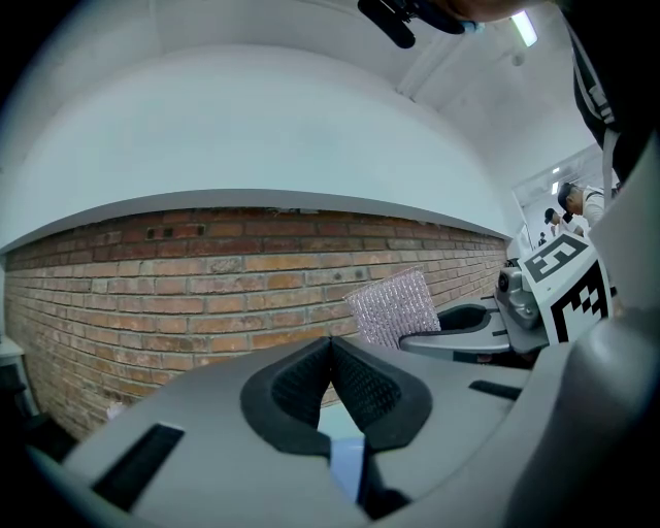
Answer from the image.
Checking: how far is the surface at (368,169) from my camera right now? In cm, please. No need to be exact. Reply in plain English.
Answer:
The surface at (368,169) has a depth from the camera of 49 cm.
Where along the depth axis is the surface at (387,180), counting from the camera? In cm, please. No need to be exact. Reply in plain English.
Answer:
In camera coordinates, the surface at (387,180) has a depth of 51 cm.
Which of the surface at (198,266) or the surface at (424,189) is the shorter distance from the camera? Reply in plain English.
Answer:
Of the surface at (198,266) and the surface at (424,189), the lower depth value goes to the surface at (198,266).
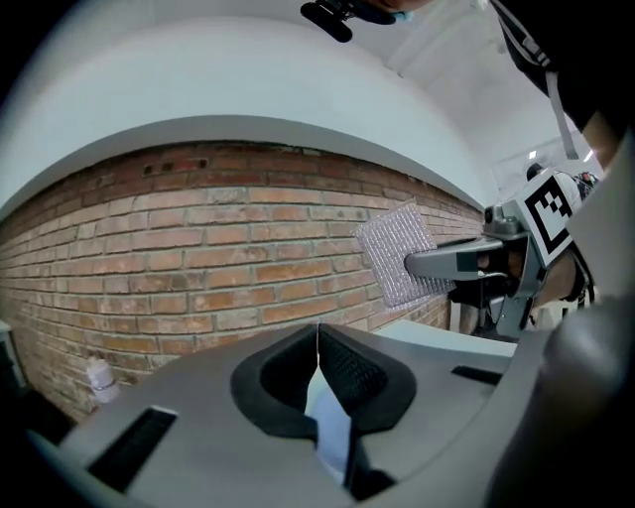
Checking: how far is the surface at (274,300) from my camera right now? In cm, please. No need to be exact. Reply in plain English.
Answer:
The surface at (274,300) has a depth from the camera of 40 cm.
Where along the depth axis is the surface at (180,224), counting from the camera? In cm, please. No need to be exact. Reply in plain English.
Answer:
In camera coordinates, the surface at (180,224) has a depth of 32 cm.
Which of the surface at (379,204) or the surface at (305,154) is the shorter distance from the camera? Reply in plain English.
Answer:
Of the surface at (379,204) and the surface at (305,154), the lower depth value goes to the surface at (305,154).
